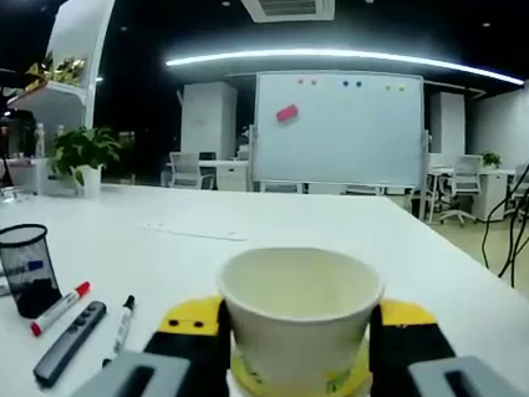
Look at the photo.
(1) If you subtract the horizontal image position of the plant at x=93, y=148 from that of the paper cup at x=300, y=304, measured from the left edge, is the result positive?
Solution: yes
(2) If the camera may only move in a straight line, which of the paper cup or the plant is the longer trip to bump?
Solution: the plant
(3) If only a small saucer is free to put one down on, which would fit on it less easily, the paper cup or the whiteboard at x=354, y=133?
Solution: the whiteboard
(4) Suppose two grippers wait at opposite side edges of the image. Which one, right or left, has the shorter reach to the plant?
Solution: left
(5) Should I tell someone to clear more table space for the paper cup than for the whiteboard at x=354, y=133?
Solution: no
